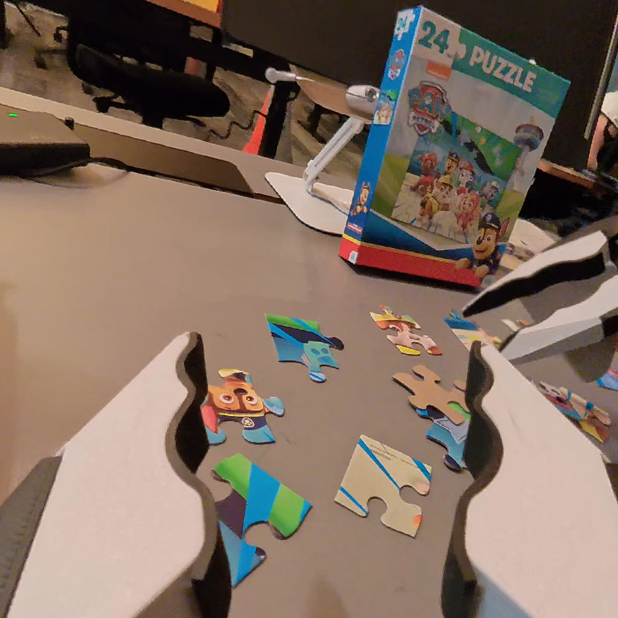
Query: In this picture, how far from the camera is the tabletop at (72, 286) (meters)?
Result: 0.333 meters
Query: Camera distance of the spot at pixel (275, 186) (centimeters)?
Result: 64.6 centimeters
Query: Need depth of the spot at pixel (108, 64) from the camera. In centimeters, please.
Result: 200.5 centimeters
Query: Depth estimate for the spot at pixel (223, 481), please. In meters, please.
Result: 0.230 meters
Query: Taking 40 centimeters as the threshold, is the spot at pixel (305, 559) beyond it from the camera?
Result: No
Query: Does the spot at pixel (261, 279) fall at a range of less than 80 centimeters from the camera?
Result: Yes
